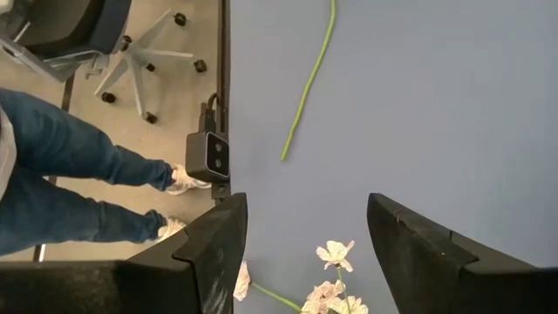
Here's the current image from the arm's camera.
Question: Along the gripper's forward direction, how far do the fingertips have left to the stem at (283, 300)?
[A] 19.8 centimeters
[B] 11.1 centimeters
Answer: [B] 11.1 centimeters

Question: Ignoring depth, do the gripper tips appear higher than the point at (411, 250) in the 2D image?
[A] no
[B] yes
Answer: [B] yes

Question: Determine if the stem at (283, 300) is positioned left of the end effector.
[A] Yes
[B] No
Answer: [A] Yes

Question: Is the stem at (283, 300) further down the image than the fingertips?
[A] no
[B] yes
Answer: [B] yes

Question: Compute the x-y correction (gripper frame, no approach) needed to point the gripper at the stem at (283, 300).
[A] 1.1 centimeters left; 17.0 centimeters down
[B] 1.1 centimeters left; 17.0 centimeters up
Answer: [A] 1.1 centimeters left; 17.0 centimeters down

